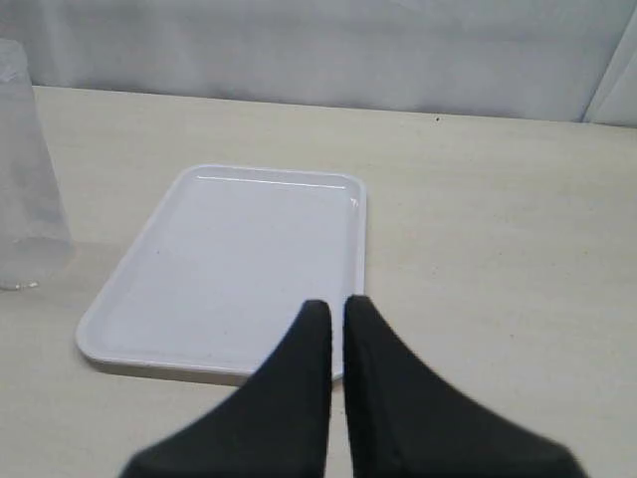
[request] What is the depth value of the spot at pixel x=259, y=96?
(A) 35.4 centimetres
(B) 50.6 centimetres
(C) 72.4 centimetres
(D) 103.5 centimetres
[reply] (C)
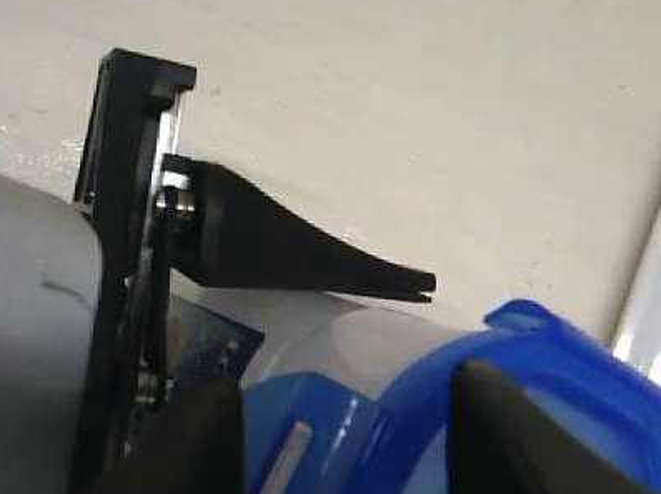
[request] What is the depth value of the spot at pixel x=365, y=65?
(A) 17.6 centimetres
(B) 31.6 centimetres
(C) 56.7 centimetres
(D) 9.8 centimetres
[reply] (B)
